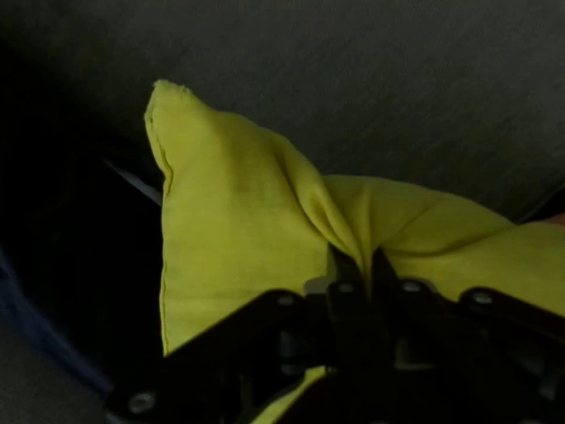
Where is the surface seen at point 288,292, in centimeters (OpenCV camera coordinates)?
(0.2, 2.3, 12.2)

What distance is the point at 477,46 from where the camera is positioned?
0.40 metres

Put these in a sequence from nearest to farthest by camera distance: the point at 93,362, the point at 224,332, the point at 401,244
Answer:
the point at 224,332 < the point at 401,244 < the point at 93,362

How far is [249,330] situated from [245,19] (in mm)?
342

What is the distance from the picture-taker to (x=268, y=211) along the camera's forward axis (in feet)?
0.53

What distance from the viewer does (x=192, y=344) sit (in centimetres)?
10.1

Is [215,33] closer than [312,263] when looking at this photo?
No

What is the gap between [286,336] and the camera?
116mm

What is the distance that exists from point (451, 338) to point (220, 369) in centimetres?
5.1

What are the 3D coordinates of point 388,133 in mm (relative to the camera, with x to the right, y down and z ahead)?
(101, -75, 411)

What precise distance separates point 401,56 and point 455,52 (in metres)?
0.05

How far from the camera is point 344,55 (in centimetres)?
39.1

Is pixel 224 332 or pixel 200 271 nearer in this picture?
pixel 224 332

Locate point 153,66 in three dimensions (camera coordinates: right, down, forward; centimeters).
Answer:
(-11.8, -13.3, 39.5)

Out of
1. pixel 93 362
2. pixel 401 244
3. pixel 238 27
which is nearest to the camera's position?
pixel 401 244

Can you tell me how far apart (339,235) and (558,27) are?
38.0 cm

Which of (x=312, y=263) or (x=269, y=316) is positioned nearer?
(x=269, y=316)

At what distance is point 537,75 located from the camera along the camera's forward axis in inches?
15.90

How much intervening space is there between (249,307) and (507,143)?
15.22 inches

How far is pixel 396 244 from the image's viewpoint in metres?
0.16

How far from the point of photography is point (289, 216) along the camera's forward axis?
6.32 inches

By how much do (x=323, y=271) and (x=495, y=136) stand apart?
0.33 metres

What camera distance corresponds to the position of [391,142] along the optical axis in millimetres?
414
